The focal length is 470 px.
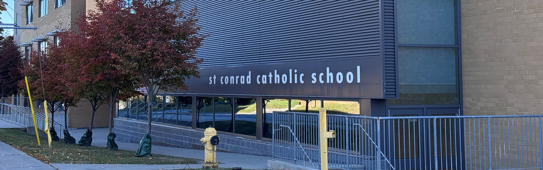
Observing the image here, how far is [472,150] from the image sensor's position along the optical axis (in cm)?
1095

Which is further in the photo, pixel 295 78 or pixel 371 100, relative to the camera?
pixel 295 78

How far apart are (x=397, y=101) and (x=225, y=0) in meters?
7.73

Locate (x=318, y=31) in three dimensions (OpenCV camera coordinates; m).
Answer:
(1.22, -1.39, 12.30)

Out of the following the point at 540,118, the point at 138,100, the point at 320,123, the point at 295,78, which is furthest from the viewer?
the point at 138,100

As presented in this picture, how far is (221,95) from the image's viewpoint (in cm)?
1609

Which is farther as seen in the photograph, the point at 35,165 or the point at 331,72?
the point at 331,72

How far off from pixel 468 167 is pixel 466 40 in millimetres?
3025

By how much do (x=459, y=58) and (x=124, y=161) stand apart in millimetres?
8557

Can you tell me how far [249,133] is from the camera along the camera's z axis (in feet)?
49.4

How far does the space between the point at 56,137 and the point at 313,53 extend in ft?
40.7

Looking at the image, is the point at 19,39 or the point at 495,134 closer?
the point at 495,134

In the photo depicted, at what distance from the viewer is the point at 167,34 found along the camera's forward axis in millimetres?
13422

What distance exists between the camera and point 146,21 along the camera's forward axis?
13.1 m

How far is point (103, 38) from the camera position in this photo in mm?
14523

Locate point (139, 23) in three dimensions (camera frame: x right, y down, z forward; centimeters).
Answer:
(-367, -170, 1308)

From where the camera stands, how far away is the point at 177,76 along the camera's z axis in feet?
48.7

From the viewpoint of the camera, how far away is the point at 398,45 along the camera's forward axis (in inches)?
424

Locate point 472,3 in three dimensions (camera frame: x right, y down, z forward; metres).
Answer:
(4.76, -1.94, 11.16)

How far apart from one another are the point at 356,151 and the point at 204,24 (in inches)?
419

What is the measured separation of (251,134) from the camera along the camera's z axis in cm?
1493

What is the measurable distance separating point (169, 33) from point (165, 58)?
2.98 ft

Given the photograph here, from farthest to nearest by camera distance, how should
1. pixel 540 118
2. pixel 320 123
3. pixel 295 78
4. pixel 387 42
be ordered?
pixel 295 78
pixel 387 42
pixel 540 118
pixel 320 123
